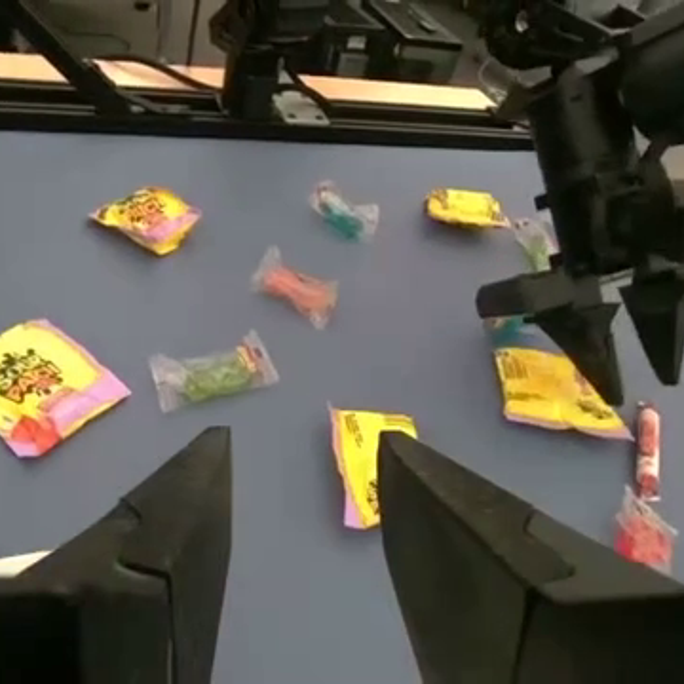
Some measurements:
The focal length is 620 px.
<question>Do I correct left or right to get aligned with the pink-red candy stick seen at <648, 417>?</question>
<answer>Right</answer>
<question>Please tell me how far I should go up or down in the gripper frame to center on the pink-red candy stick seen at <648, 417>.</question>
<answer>Down: 14 centimetres</answer>
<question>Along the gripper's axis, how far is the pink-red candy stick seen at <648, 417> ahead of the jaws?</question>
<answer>28 centimetres</answer>
